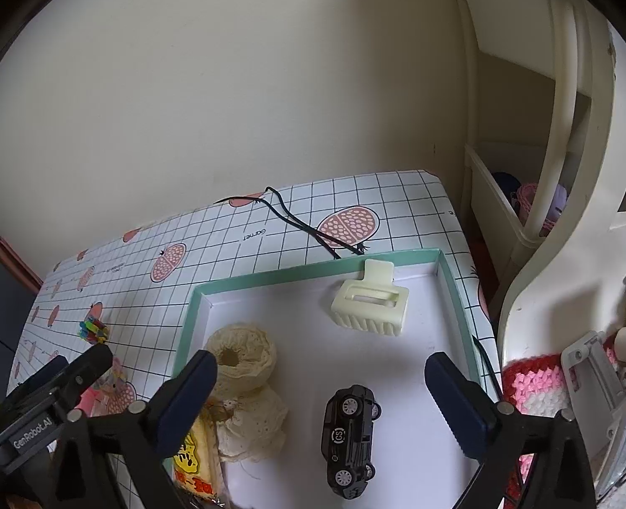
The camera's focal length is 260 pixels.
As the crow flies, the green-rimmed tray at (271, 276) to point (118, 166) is 474 mm.
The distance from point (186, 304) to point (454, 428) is 285 mm.
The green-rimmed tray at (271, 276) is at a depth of 223 mm.
